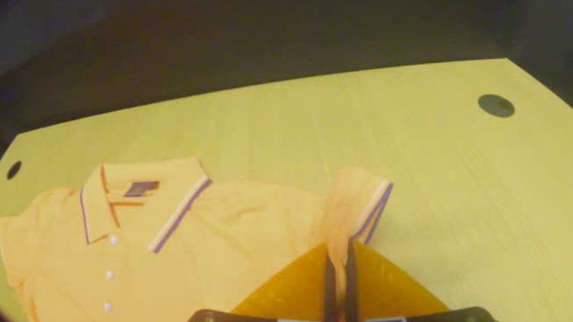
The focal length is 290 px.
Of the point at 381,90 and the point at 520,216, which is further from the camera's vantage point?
the point at 381,90

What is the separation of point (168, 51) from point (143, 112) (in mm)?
122

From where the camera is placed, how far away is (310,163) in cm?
27.3

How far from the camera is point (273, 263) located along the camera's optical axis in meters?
0.203

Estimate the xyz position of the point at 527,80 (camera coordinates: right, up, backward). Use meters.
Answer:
(0.369, 0.131, -0.299)

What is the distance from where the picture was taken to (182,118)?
374mm

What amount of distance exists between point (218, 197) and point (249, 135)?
0.096m

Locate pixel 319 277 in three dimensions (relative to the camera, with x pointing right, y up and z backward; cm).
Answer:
(1.2, -5.7, -11.0)

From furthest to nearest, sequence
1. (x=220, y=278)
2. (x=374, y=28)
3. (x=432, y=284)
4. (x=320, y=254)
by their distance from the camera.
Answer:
(x=374, y=28)
(x=220, y=278)
(x=432, y=284)
(x=320, y=254)

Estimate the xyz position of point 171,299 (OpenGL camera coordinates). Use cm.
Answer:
(-9.8, -12.8, -18.7)

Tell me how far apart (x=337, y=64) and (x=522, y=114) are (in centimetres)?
27.3

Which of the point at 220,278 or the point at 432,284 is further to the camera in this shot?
the point at 220,278

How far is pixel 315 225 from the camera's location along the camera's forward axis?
0.220 m

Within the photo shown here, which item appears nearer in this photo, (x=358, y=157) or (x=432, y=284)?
(x=432, y=284)

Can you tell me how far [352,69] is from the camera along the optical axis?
38.8 centimetres

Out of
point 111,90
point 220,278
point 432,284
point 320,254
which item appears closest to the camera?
point 320,254

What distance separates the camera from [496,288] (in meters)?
0.142

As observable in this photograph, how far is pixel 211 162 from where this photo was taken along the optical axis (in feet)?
0.992

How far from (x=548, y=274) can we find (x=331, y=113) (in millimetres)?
300

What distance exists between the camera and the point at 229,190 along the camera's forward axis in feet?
0.889

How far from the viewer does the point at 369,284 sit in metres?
0.100

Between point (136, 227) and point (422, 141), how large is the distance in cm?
30.3

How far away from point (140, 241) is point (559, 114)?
51.7 centimetres
